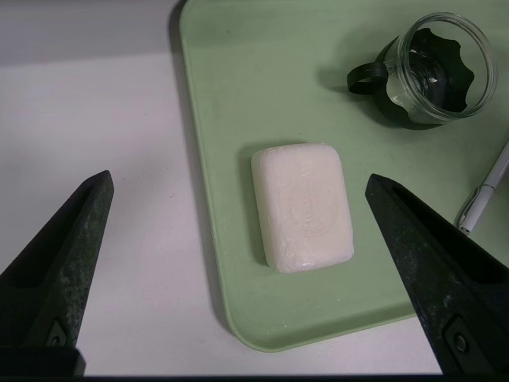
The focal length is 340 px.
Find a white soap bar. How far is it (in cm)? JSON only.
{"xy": [302, 205], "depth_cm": 23.0}
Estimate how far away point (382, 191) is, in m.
0.11
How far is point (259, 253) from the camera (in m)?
0.25
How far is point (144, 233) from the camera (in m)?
0.24
